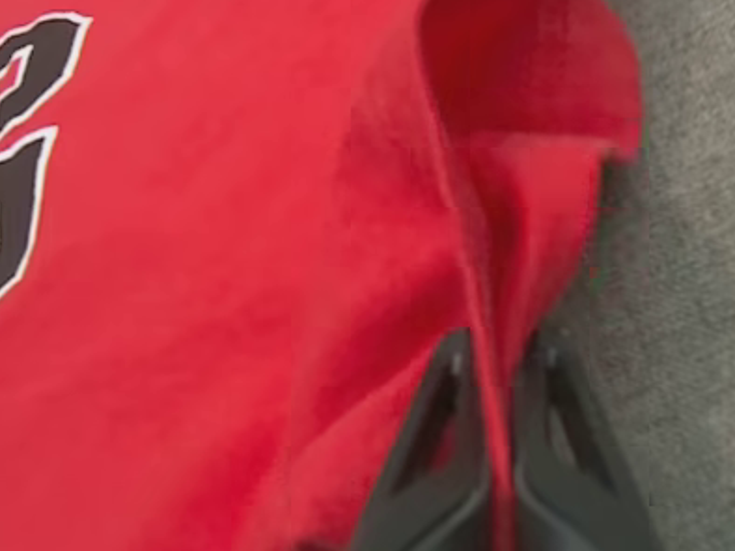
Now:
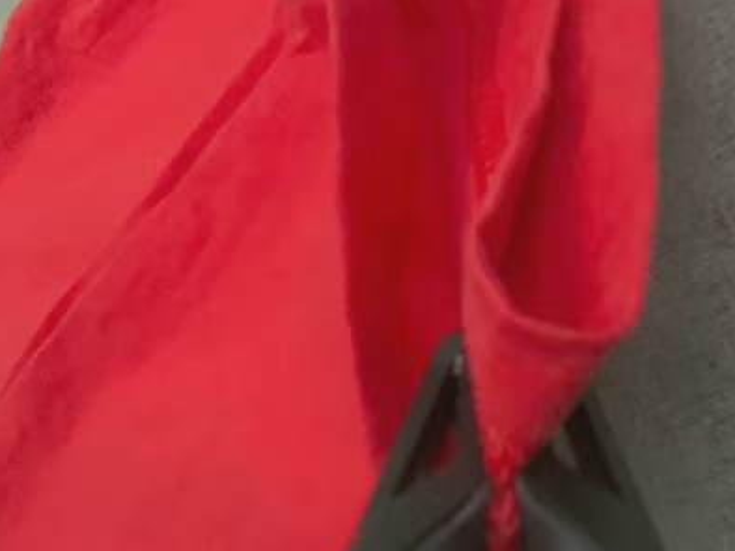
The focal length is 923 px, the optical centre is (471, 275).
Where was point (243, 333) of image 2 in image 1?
[230, 199]
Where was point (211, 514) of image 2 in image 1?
[173, 381]
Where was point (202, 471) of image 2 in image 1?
[167, 338]
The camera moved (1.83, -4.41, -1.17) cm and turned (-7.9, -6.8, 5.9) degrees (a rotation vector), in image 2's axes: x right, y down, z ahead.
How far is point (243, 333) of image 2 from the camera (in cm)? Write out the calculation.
In image 1: (230, 199)
Lens distortion: small
Corrected for the turn = (230, 199) rotated by (7.9, 6.8, -5.9) degrees = (328, 92)
Shift in y = 92 - 333 = -241 px
Pixels from centre = 92 - 275 = -183 px
Depth = (focal length * move down - pixels from centre * move ahead) / shift = (923 * (-4.41) - (-183) * (-1.17)) / (-241) = (-4070.43 - 214.11) / (-241) = -4284.54 / (-241) = 17.8 cm
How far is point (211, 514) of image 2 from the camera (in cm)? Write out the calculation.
In image 1: (173, 381)
Lens distortion: small
Corrected for the turn = (173, 381) rotated by (7.9, 6.8, -5.9) degrees = (297, 275)
Shift in y = 275 - 514 = -239 px
Pixels from centre = 275 - 275 = 0 px
Depth = (focal length * move down - pixels from centre * move ahead) / shift = (923 * (-4.41) - 0 * (-1.17)) / (-239) = (-4070.43 - 0) / (-239) = -4070.43 / (-239) = 17.0 cm
